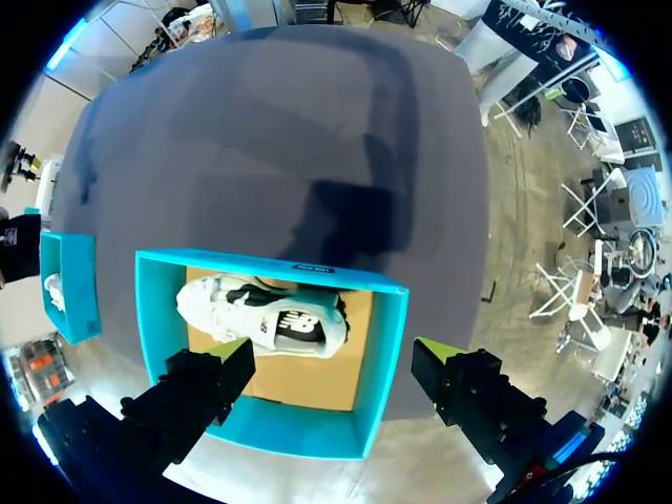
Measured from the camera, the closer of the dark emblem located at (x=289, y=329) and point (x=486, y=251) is the dark emblem located at (x=289, y=329).
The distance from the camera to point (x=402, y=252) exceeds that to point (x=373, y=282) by 0.128m.
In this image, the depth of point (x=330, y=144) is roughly 0.366m.
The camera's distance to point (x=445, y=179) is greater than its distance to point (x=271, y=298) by 0.078m.
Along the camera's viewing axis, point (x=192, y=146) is 0.355m out.
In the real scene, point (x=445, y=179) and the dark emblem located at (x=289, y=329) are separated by 0.391m, point to point.
